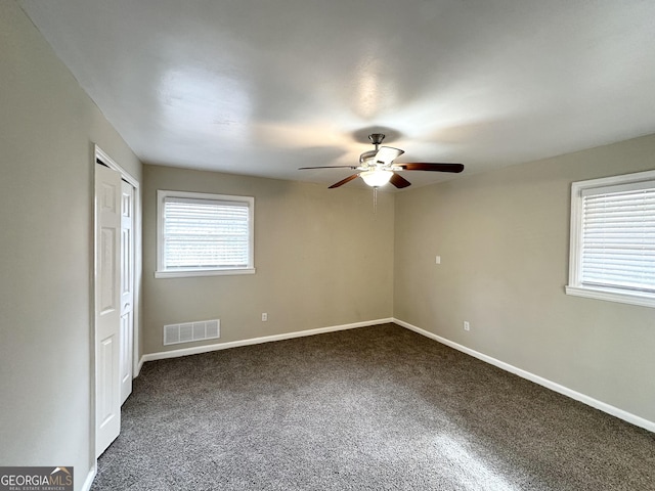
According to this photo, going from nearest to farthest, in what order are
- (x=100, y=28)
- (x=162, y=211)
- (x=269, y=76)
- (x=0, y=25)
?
(x=0, y=25)
(x=100, y=28)
(x=269, y=76)
(x=162, y=211)

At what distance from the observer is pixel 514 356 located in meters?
3.25

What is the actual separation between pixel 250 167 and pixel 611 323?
4052 mm

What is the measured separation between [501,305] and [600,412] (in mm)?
1225

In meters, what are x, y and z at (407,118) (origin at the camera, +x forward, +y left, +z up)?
(2.02, -0.59, 0.94)

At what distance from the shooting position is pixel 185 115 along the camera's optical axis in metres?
2.01

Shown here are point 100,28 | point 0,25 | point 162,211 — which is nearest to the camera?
point 0,25

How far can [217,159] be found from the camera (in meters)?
3.13

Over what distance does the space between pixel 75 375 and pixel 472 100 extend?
9.46ft

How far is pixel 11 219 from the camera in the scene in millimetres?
1034

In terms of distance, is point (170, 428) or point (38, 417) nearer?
point (38, 417)

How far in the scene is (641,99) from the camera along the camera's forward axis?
1.73m

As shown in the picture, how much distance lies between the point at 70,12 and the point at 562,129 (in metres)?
3.12

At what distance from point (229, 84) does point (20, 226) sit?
1.19 meters

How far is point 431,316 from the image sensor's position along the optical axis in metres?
4.37

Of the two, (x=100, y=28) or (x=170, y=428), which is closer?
(x=100, y=28)

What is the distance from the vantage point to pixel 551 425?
2305 mm

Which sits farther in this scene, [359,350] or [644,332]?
[359,350]

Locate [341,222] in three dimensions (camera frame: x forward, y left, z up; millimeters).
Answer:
(4660, -234, 390)

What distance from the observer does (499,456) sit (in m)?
1.96

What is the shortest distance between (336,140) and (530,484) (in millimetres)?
2848

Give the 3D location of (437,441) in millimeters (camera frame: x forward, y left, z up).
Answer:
(2113, -845, -1506)

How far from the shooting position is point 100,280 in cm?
194
